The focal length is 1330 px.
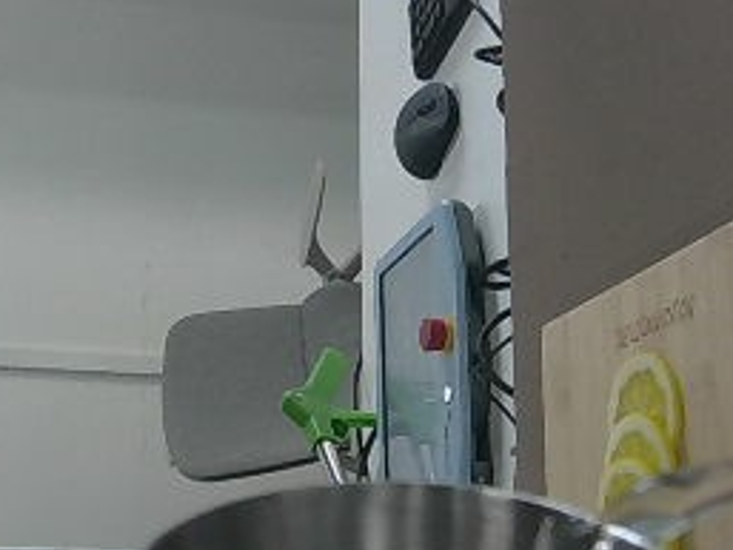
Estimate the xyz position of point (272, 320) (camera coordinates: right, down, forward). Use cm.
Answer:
(-16.4, 8.0, 230.1)

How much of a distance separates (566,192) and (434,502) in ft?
1.707

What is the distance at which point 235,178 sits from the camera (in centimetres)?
279.6

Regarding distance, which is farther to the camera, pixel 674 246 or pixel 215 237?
pixel 215 237

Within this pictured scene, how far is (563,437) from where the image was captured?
65.0 cm

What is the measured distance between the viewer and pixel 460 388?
1.061m

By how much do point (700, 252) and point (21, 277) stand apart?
2.232m

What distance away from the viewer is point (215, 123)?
281.7cm

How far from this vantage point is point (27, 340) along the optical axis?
2582mm

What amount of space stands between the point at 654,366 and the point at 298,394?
2.527ft

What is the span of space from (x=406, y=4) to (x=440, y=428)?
1.598ft

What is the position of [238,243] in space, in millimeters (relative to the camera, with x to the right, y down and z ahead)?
(-268, -65, 2758)

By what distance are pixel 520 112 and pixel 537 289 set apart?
0.366 feet

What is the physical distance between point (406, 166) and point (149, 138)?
158.9 centimetres

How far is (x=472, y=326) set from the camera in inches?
42.05

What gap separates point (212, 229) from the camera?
275.3cm

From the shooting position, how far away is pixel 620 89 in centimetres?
66.0

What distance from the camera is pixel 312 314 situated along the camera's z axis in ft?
7.479

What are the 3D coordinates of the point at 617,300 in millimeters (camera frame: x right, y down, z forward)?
(113, 12, 606)

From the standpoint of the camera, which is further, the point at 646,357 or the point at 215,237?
the point at 215,237
